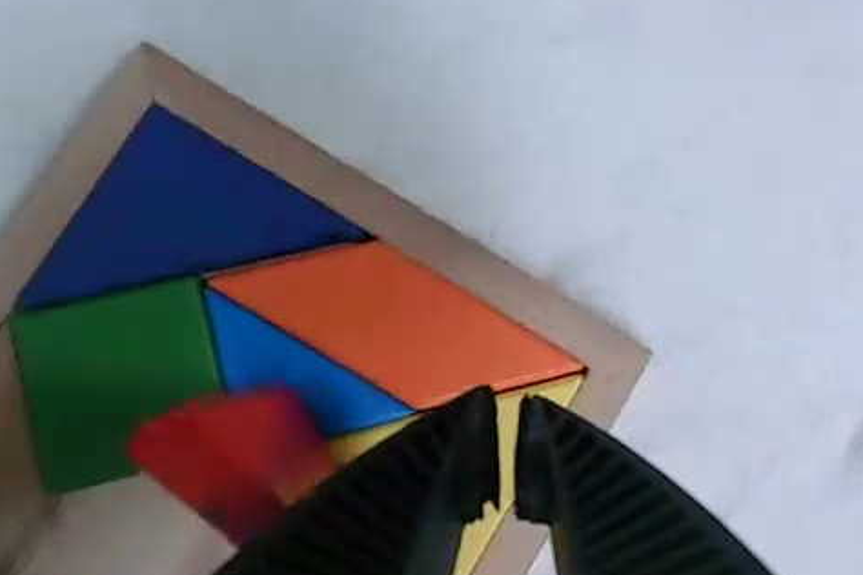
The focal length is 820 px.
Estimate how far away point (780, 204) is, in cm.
20.2
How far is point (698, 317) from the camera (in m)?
0.196
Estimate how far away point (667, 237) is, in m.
0.197
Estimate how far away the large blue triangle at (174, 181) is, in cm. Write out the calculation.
Actual span ≈ 3.8 cm
Edge pixels: (159, 106), (194, 273)
Span in pixels = √((194 - 159)² + (273 - 106)²) = 171 px
Distance from the camera = focal length × actual span / span in pixels = 820 × 3.8 / 171 = 18.2 cm
